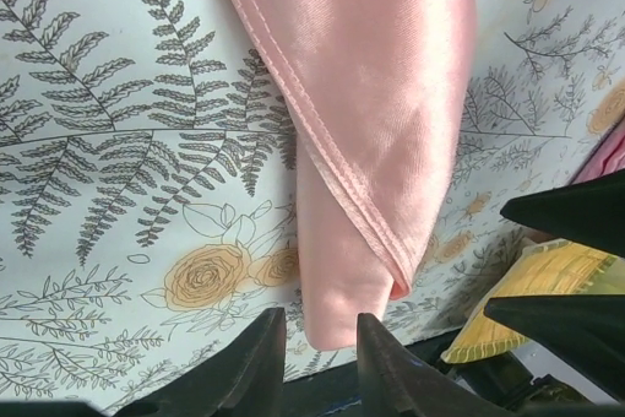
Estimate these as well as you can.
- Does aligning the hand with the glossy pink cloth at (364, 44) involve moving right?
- yes
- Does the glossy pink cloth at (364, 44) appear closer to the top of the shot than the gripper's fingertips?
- yes
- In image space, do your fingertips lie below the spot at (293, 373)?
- no
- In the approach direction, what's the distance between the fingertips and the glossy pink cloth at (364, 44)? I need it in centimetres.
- around 5.1 cm
